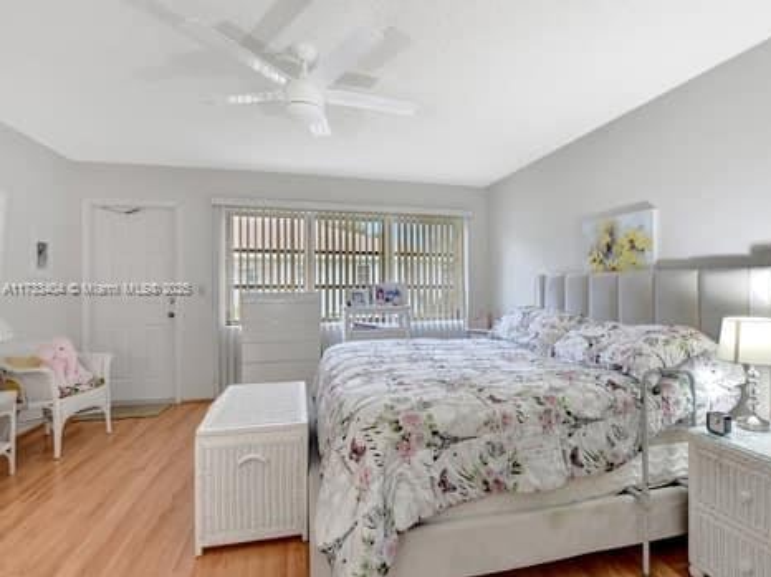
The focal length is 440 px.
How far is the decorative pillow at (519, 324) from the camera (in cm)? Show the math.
Edges: (492, 335), (540, 308)
Real size ≈ 44.7 cm
Size in the image = √((540 - 492)² + (335 - 308)²) = 55 px
Distance from the camera = focal length × real size / size in the image = 440 × 44.7 / 55 = 357.6 cm
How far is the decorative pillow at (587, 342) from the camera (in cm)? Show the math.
Edges: (553, 355), (621, 326)
Real size ≈ 43.5 cm
Size in the image = √((621 - 553)² + (355 - 326)²) = 74 px
Distance from the camera = focal length × real size / size in the image = 440 × 43.5 / 74 = 258.6 cm
